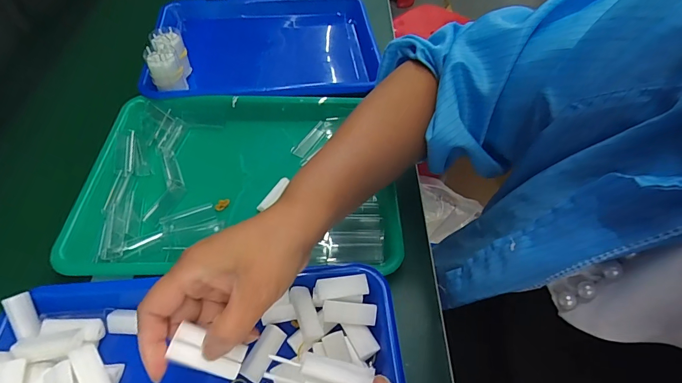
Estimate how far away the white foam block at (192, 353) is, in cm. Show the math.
Edges: (170, 341), (241, 366)
True span ≈ 4.7 cm
Apparent span = √((241 - 170)² + (366 - 341)²) = 75 px
Focal length ≈ 380 px
Depth = focal length × true span / apparent span = 380 × 4.7 / 75 = 23.8 cm
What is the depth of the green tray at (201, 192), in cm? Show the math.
Edges: (49, 251), (403, 251)
True span ≈ 40.5 cm
Apparent span = 403 - 49 = 354 px
Depth = focal length × true span / apparent span = 380 × 40.5 / 354 = 43.5 cm
